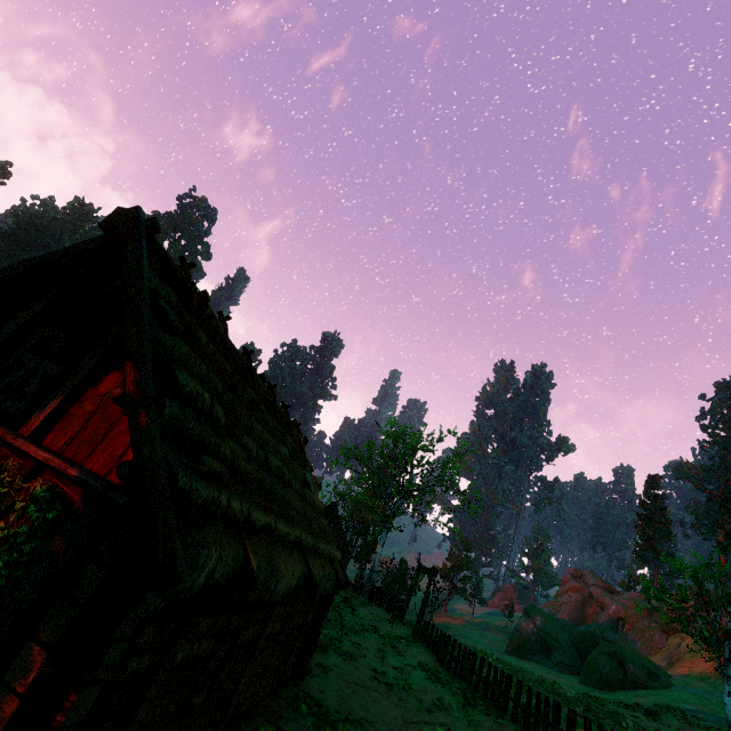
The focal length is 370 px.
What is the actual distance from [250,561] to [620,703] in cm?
3601

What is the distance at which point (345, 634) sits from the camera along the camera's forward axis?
19531 mm

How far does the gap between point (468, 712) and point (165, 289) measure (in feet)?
54.4

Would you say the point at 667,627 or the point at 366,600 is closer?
the point at 366,600

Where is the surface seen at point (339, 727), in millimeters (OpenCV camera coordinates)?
(-734, 10323, 10438)

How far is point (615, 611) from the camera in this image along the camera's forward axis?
42312 mm

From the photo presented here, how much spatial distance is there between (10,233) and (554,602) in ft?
320

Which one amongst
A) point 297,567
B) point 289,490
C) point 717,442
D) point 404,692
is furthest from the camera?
point 717,442

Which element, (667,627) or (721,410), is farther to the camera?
(721,410)

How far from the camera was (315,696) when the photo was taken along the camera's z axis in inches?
476

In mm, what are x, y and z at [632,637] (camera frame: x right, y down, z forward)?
(28412, 29021, 38938)

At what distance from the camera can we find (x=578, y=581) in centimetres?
5138

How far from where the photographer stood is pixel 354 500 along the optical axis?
5359 centimetres

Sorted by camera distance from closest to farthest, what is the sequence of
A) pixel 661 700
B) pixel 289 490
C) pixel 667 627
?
pixel 289 490
pixel 661 700
pixel 667 627

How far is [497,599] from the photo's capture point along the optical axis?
75625 millimetres

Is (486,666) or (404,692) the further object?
(486,666)

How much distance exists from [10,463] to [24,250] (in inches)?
3031

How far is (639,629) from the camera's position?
39125 mm

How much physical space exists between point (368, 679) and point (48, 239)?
8033 cm

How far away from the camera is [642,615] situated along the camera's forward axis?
40.8 m

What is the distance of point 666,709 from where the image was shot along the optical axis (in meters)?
24.6

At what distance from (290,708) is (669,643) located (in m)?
45.3

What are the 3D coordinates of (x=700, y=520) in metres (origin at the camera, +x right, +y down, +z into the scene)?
(55.55, 25.64, 60.56)
